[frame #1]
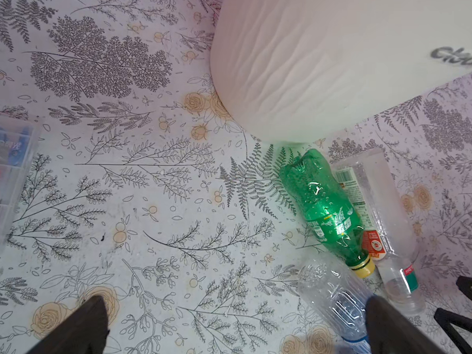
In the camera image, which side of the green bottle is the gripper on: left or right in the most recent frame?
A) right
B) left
B)
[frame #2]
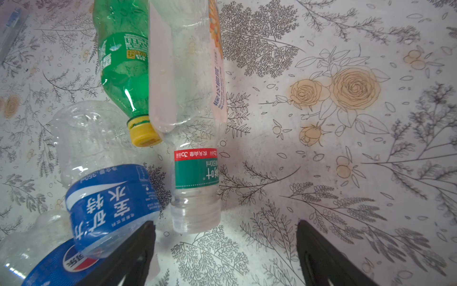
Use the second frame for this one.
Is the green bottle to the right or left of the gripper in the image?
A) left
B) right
A)
